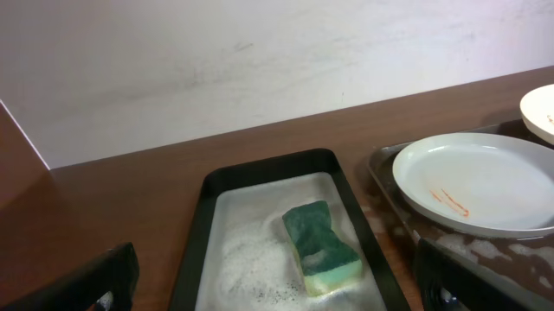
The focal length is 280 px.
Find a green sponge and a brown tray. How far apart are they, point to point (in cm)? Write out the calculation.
Green sponge: pixel (327, 260), depth ~ 24.9 cm
Brown tray: pixel (518, 258), depth ~ 24.9 cm
Difference across the image ~ 17.1 cm
Depth difference = 24.9 - 24.9 = 0.0 cm
Distance = sqrt(difference across the image**2 + depth difference**2) = sqrt(17.1**2 + 0.0**2) = 17.1 cm
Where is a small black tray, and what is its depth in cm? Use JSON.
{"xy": [312, 161], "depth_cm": 40.9}
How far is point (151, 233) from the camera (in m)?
0.383
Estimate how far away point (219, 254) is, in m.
0.320
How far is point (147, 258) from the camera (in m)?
0.344
